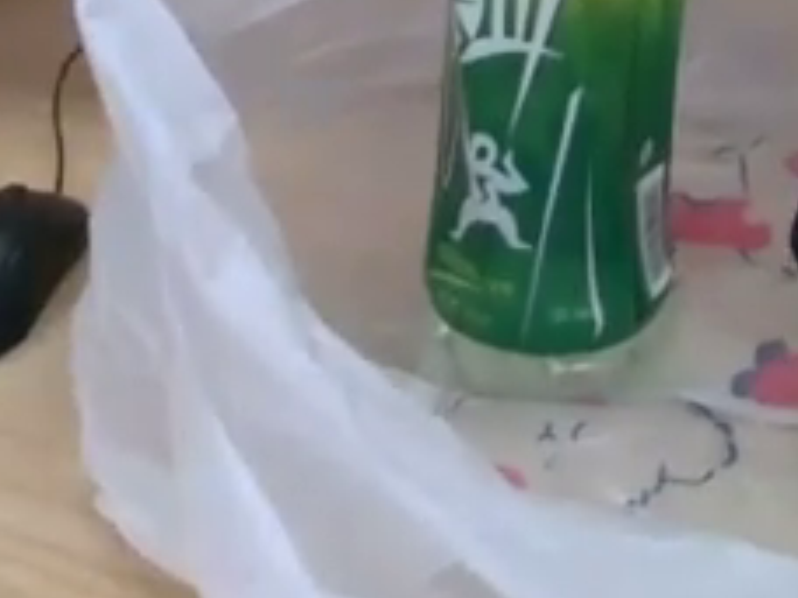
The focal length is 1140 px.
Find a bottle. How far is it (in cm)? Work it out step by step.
Position in the image: (565, 50)
Endpoints: (446, 13), (684, 16)
Span in pixels = sqrt((684 - 446)^2 + (16 - 13)^2) = 238 px
Real span: about 5.9 cm
Depth = focal length * real span / span in pixels = 1140 * 5.9 / 238 = 28.3 cm
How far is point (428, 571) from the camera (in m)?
0.24
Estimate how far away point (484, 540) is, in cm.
24.4
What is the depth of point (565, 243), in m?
0.31
